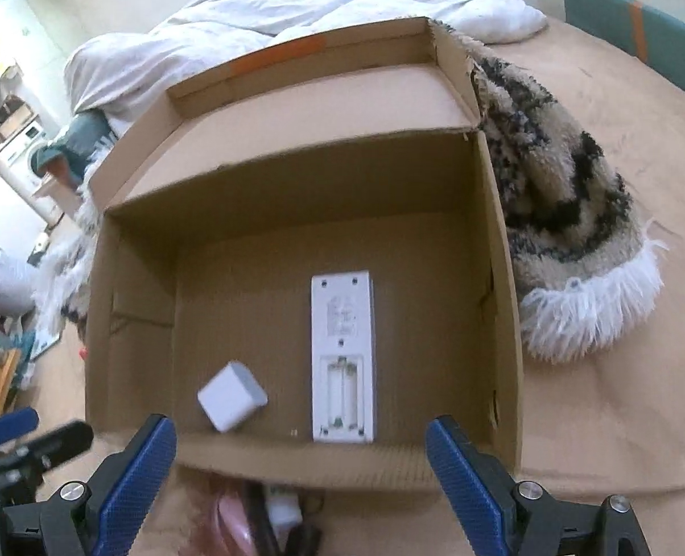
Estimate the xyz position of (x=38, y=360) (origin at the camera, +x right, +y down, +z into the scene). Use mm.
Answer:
(-1352, 321, 1097)

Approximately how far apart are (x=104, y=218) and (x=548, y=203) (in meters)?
0.364

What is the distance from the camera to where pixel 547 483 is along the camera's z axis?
0.178 metres

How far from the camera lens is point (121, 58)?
1.418 feet

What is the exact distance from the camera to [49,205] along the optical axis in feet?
6.643

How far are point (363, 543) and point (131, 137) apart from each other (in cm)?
39.1

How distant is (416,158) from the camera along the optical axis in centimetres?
20.3

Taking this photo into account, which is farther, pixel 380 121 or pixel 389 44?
pixel 389 44

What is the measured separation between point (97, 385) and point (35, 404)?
53.15 inches

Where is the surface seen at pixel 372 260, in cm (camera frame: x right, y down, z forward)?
(2.4, -1.4, 27.4)

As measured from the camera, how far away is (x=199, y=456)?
0.179 m

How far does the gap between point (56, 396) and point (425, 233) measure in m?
1.396

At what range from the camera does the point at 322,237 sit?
0.290 m

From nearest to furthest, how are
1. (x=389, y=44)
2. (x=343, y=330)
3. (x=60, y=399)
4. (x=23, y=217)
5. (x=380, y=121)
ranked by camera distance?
1. (x=380, y=121)
2. (x=343, y=330)
3. (x=389, y=44)
4. (x=60, y=399)
5. (x=23, y=217)

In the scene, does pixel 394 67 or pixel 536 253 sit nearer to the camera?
pixel 536 253

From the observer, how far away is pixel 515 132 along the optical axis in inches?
9.46

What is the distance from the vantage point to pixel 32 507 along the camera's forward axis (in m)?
0.044

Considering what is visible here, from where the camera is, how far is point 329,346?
0.799 ft

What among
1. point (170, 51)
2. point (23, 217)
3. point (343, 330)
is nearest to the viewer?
point (343, 330)

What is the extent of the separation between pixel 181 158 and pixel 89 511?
0.838 ft

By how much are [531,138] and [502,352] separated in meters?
0.177

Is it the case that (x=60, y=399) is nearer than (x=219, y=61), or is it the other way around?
(x=219, y=61)

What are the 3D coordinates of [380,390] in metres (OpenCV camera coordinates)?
(0.028, 0.081, 0.244)
